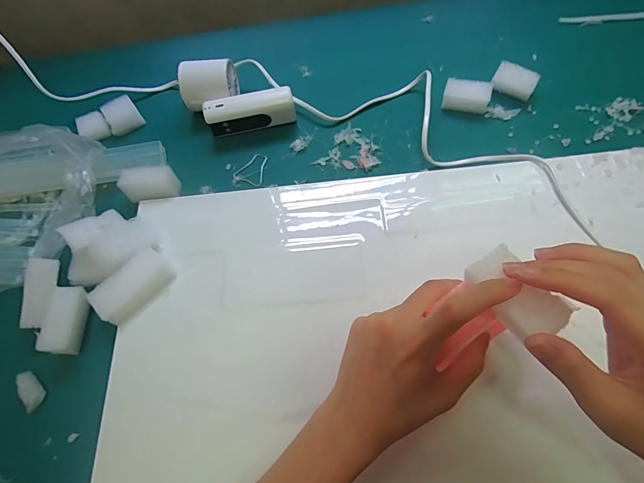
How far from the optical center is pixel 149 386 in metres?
0.305

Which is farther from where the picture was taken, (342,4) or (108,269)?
(342,4)

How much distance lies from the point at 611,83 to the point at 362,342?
434 millimetres

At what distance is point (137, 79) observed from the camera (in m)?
0.468

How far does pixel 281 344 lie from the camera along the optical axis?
0.316m

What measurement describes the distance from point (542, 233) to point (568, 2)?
14.60 inches

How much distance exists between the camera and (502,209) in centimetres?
34.6

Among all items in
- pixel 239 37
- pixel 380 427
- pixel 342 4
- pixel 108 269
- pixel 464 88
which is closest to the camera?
pixel 380 427

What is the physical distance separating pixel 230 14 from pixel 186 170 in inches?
14.89

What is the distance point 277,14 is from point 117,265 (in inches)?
20.41

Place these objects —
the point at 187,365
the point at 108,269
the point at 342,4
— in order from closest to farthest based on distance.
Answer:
the point at 187,365 → the point at 108,269 → the point at 342,4

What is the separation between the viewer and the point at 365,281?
0.331 metres

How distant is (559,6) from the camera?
476 millimetres

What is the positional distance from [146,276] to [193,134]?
0.180m

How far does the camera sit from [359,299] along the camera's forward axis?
0.326m

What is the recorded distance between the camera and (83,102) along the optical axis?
1.438 feet

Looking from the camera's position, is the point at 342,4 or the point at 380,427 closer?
the point at 380,427

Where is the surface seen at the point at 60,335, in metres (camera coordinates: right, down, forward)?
(-0.213, 0.077, 0.309)

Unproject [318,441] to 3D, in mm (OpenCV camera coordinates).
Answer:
(-2, 121, 223)

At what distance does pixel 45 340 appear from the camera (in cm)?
30.4

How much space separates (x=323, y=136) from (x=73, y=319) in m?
0.295

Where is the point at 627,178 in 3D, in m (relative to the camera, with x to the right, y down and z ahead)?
(0.301, -0.062, 0.347)

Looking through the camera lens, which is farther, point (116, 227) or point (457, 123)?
point (457, 123)
